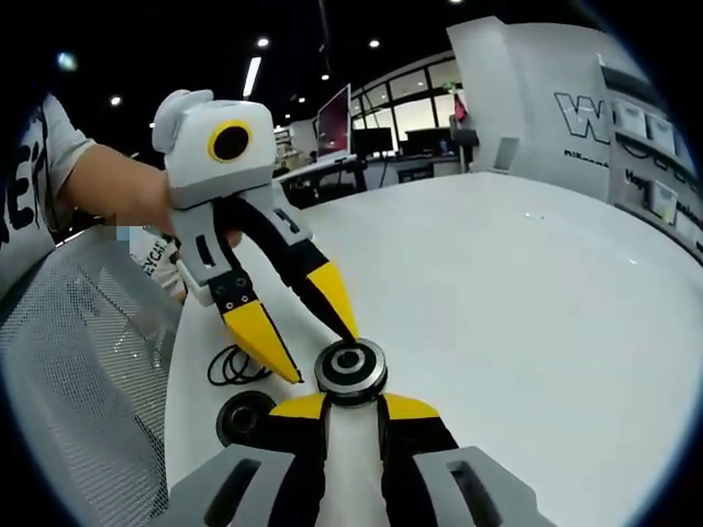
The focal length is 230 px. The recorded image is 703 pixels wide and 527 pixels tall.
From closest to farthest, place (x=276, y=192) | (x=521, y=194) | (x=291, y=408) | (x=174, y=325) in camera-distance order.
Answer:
1. (x=291, y=408)
2. (x=276, y=192)
3. (x=174, y=325)
4. (x=521, y=194)

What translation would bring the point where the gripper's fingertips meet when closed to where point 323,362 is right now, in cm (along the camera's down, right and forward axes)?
(-1.2, -2.2, 0.4)

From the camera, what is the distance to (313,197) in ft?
8.94

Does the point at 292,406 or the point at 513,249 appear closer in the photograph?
the point at 292,406

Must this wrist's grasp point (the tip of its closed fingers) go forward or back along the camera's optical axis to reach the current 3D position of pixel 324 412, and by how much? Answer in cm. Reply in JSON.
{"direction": "back", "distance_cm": 3.7}

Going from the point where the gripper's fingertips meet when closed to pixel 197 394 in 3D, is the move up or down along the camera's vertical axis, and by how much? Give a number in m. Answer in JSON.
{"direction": "down", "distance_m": 0.030}

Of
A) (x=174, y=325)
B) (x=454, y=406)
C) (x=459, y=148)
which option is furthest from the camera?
(x=459, y=148)

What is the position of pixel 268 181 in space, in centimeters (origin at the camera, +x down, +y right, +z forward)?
(-6.9, -6.1, 14.8)

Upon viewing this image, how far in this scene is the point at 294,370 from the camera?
105 mm

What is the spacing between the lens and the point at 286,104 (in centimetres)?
331.8

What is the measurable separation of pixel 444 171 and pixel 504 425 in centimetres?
223.3

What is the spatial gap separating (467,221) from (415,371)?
11.10 inches

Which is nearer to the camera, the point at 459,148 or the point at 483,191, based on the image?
the point at 483,191

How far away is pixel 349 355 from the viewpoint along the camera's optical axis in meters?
0.13

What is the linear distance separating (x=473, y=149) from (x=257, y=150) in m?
2.39

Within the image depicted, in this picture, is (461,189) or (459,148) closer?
(461,189)

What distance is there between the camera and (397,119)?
3.06 meters

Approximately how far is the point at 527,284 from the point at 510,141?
7.044 feet

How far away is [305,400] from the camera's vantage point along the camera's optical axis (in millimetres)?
96

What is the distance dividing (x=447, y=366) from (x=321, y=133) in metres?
0.90

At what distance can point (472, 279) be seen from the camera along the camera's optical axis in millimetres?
202

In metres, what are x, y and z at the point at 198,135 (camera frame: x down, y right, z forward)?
(-0.077, -0.084, 0.087)

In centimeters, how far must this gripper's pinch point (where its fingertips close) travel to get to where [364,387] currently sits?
1.4

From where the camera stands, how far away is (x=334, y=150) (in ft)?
2.20

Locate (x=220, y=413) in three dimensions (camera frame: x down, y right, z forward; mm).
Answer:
(80, -80, 105)

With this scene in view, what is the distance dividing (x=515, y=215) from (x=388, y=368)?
14.33 inches

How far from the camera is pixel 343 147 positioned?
1.992ft
